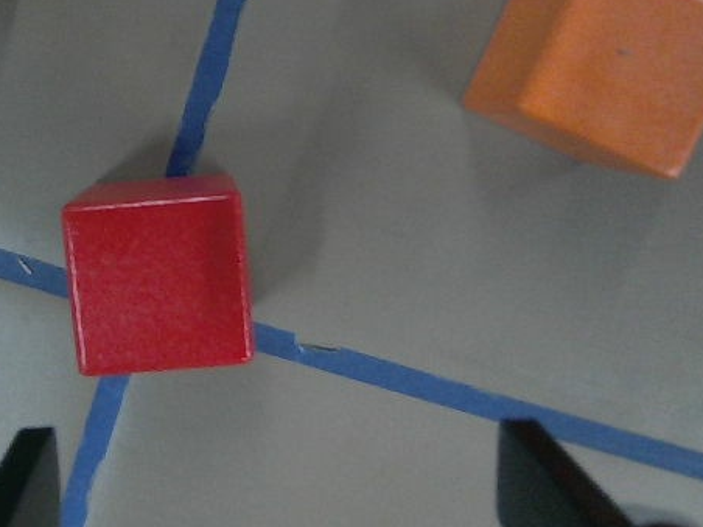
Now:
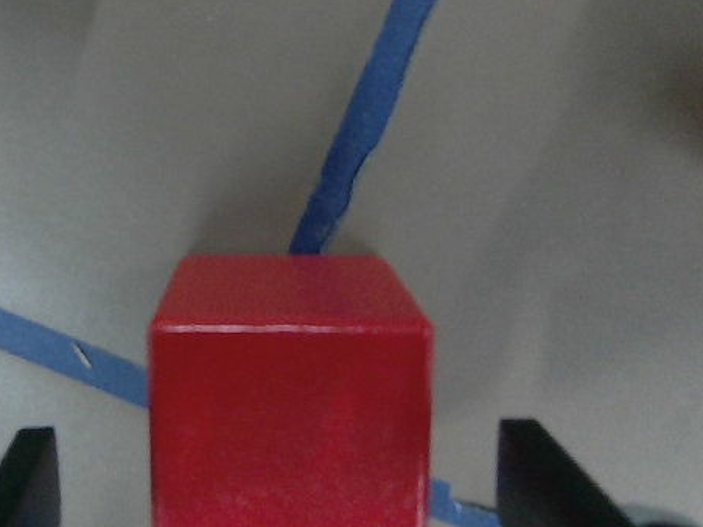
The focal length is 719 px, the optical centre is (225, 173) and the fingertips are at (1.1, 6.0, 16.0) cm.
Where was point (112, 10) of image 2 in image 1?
[25, 17]
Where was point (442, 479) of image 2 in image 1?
[289, 330]
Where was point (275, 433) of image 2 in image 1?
[149, 271]
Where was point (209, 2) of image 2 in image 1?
[93, 7]
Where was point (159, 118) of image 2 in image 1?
[66, 91]
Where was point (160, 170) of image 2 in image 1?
[70, 127]
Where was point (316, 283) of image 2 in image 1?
[178, 186]
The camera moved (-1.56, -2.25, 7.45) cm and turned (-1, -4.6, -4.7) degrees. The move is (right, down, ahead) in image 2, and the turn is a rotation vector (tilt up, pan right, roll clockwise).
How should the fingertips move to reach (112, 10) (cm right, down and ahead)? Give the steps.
Match in image 1: (25, 17)
Lens distortion: small
With the camera's turn undone = (25, 17) rotated by (1, 4.6, 4.7) degrees = (99, -7)
Disparity in y = -7 − 10 = -17 px
Pixels from centre = -7 − 173 = -180 px
Depth = (focal length × move down − pixels from centre × move ahead) ÷ disparity = (719 × (-2.25) − (-180) × 7.45) ÷ (-17) = (-1617.75 − (-1341)) ÷ (-17) = -276.75 ÷ (-17) = 16.3 cm
Right of the camera = (x − centre x) × depth ÷ focal length = (112 − 225) × 16.3 ÷ 719 = -2.6 cm
Down from the camera = (y − centre y) × depth ÷ focal length = (10 − 173) × 16.3 ÷ 719 = -3.7 cm
Offset = (right, down, depth) − fingertips = (-2.6, -3.7, 16.3) − (1.1, 6.0, 16.0) = (-3.7, -9.7, 0.3) cm
Would the fingertips close on that exact spot? no
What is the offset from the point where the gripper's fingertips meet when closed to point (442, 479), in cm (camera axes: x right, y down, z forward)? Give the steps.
Match in image 1: (289, 330)
Lens distortion: small
With the camera's turn undone = (289, 330) rotated by (1, 4.6, 4.7) degrees = (335, 325)
Disparity in y = 325 − 479 = -154 px
Pixels from centre = 325 − 173 = 152 px
Depth = (focal length × move down − pixels from centre × move ahead) ÷ disparity = (719 × (-2.25) − 152 × 7.45) ÷ (-154) = (-1617.75 − 1132.4) ÷ (-154) = -2750.15 ÷ (-154) = 17.9 cm
Right of the camera = (x − centre x) × depth ÷ focal length = (442 − 225) × 17.9 ÷ 719 = 5.4 cm
Down from the camera = (y − centre y) × depth ÷ focal length = (479 − 173) × 17.9 ÷ 719 = 7.6 cm
Offset = (right, down, depth) − fingertips = (5.4, 7.6, 17.9) − (1.1, 6.0, 16.0) = (4.3, 1.6, 1.9) cm
Would the fingertips close on that exact spot? no
